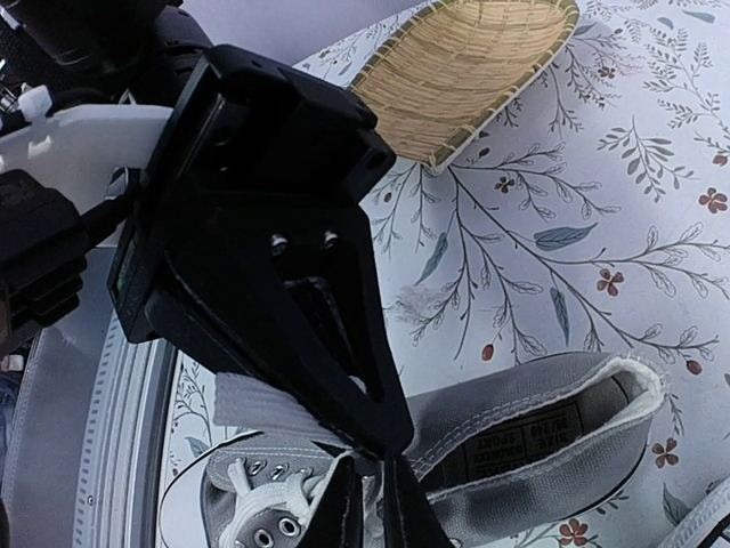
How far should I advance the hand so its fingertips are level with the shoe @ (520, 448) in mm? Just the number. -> 29
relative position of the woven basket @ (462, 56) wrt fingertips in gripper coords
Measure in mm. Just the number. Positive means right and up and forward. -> (81, 129, 277)
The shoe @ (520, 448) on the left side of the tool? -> no
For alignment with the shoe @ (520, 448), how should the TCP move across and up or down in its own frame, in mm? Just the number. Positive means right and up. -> (59, -32)
